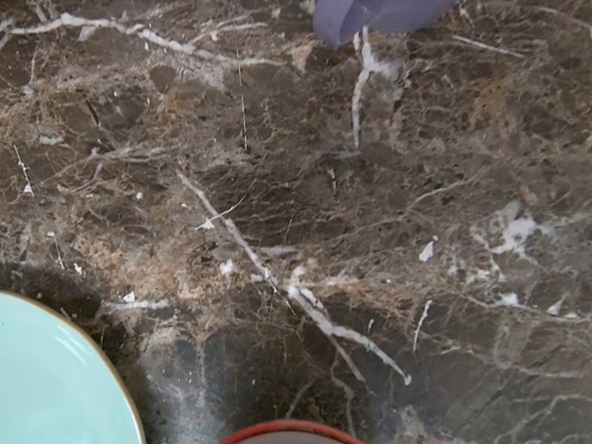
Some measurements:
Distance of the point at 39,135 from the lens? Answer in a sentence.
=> The depth is 23.4 cm.
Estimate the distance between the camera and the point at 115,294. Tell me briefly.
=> 22.5 cm.
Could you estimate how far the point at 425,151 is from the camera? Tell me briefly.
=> Roughly 24.2 cm.
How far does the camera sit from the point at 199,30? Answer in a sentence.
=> The point at 199,30 sits about 24.6 cm away.
